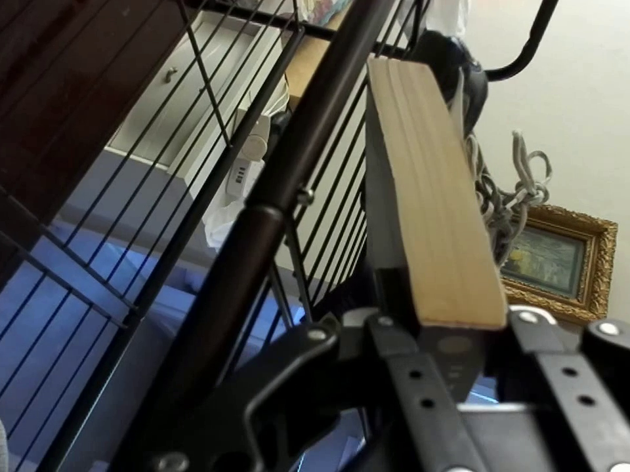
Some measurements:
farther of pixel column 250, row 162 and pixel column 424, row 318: Pixel column 250, row 162
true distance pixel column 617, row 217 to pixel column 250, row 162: 101.1 centimeters
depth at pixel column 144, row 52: 55.1 centimeters
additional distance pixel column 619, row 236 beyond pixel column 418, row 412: 117.8 centimeters
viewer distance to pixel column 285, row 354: 11.3 centimeters
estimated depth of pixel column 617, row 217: 129.0 centimeters
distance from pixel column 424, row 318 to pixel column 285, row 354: 3.4 centimeters
